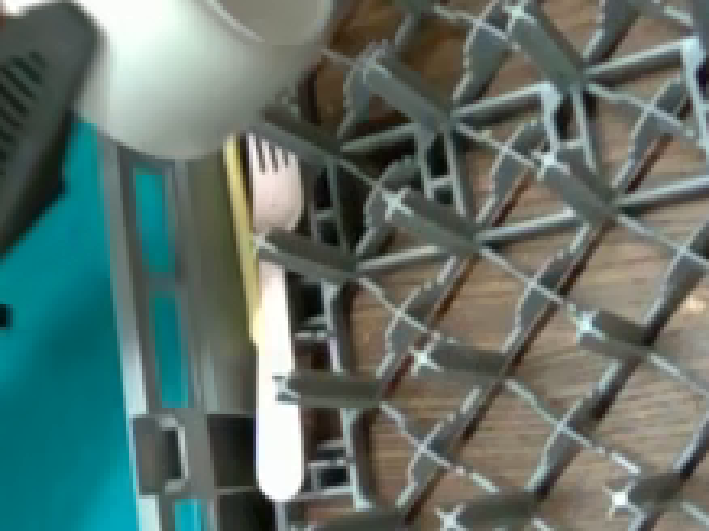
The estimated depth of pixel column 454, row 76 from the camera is 0.45 meters.
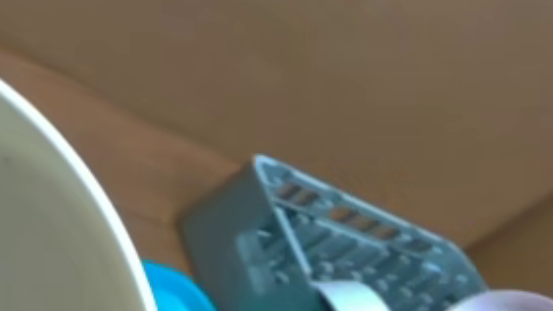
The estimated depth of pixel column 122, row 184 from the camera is 0.61 meters.
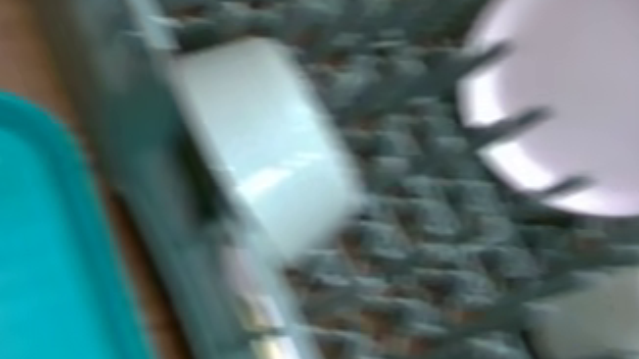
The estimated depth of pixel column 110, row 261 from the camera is 0.32 meters.
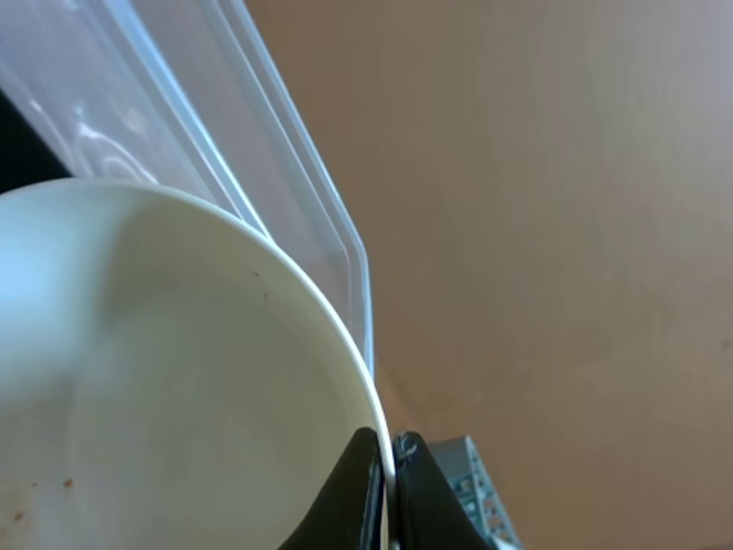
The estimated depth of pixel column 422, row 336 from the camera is 0.79 meters.
